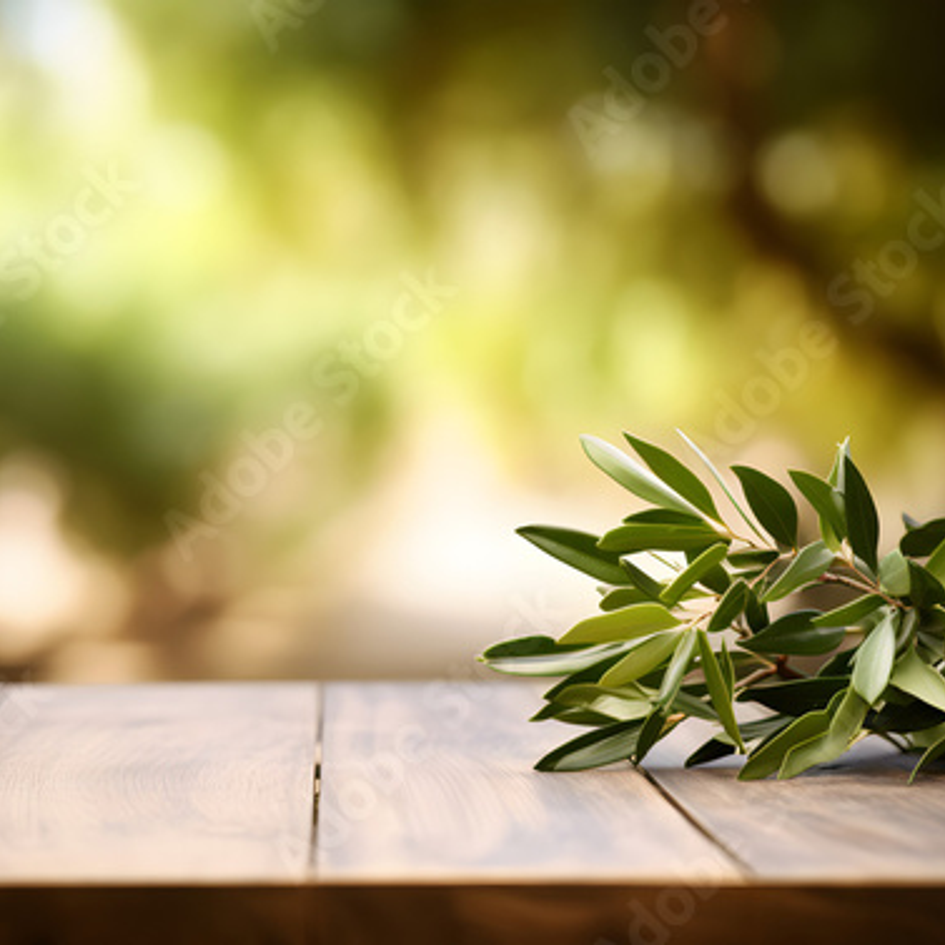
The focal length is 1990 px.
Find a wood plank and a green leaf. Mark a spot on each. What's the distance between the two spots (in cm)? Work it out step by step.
Wood plank: at (119, 793), depth ~ 68.3 cm
Green leaf: at (555, 660), depth ~ 70.6 cm
Offset in the image plane ~ 15.8 cm
Depth offset = 70.6 - 68.3 = 2.3 cm
Straight-line distance = sqrt(offset in the image plane**2 + depth offset**2) = sqrt(15.8**2 + 2.3**2) = 16.0 cm
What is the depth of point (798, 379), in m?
0.92
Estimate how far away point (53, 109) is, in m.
0.91
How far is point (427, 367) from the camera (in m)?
0.92
